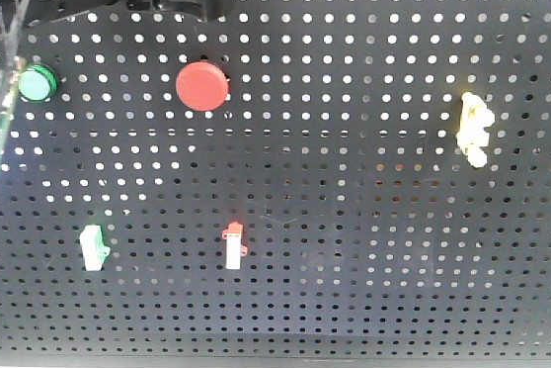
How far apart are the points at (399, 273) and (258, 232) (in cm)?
14.0
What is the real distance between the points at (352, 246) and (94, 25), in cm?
28.7
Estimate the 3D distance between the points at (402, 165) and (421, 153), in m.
0.018
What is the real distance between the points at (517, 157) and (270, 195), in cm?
21.2
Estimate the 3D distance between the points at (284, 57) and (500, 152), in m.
0.197
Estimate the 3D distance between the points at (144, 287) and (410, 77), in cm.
31.7
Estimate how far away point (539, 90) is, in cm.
38.0
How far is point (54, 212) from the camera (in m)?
0.434
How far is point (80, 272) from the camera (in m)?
0.467
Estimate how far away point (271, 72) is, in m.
0.379
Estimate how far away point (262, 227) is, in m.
0.440
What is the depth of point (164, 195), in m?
0.426
